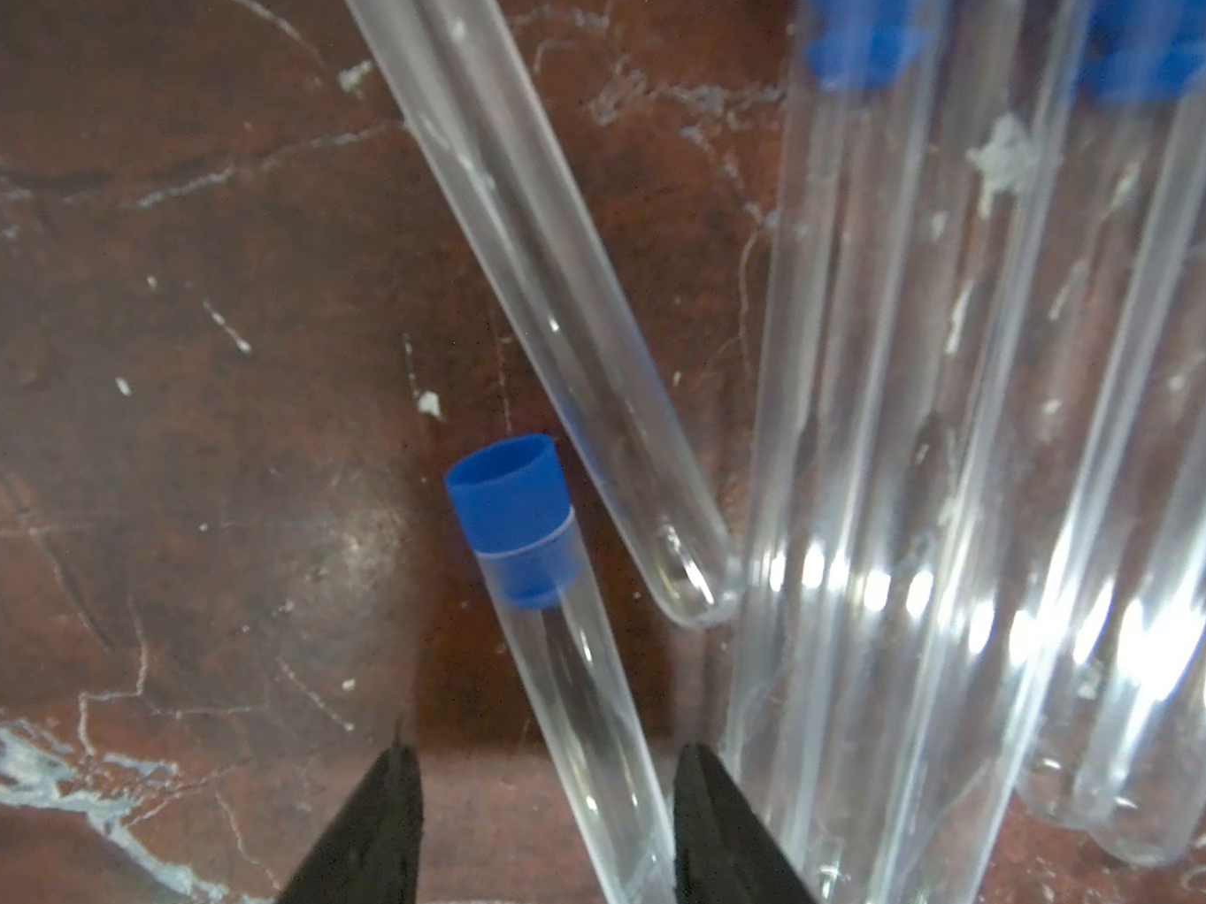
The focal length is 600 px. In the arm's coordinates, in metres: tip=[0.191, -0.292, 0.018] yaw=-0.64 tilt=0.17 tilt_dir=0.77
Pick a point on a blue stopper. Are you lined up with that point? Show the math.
Blue stopper: pixel (508, 489)
Spot straight below the gripper: (543, 735)
Gap right in the image ≈ -0.004 m
Gap up in the image ≈ 0.048 m
Image right, in the arm's axes = (cos(yaw), sin(yaw)) = (cos(-0.64), sin(-0.64)) = (0.802, -0.597)
Image up, in the arm's axes = (-sin(yaw), cos(yaw)) = (0.597, 0.802)
Move = gap right × image right + gap up × image up = -0.004 × (0.802, -0.597) + 0.048 × (0.597, 0.802) = (0.025, 0.041) m
Goal = tip + move = (0.191, -0.292) + (0.025, 0.041) = (0.216, -0.251) m
Distance to move = √(0.025² + 0.041²) = 0.048 m
Lined up (within 0.02 m)? 0.048 ≥ 0.02, so no
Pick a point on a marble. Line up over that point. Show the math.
Marble: pixel (96, 301)
Spot straight below the gripper: (543, 735)
Gap right in the image ≈ -0.061 m
Gap up in the image ≈ 0.069 m
Image right, in the arm's axes = (cos(yaw), sin(yaw)) = (cos(-0.64), sin(-0.64)) = (0.802, -0.597)
Image up, in the arm's axes = (-sin(yaw), cos(yaw)) = (0.597, 0.802)
Move = gap right × image right + gap up × image up = -0.061 × (0.802, -0.597) + 0.069 × (0.597, 0.802) = (-0.008, 0.092) m
Goal = tip + move = (0.191, -0.292) + (-0.008, 0.092) = (0.183, -0.200) m
Distance to move = √((-0.008)² + 0.092²) = 0.092 m
Lined up before moving (within 0.02 m)? 0.092 ≥ 0.02, so no
